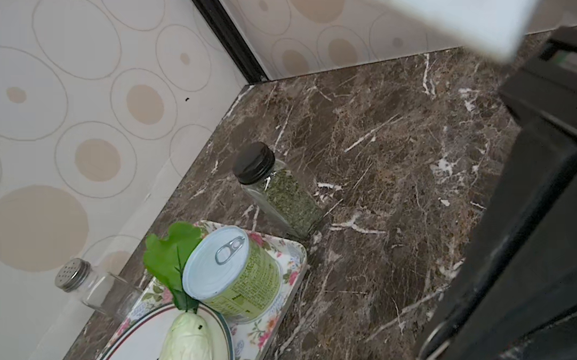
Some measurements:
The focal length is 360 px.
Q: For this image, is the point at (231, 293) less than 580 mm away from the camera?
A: yes
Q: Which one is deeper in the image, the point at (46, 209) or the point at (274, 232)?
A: the point at (46, 209)
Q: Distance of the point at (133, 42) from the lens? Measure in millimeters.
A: 647 mm
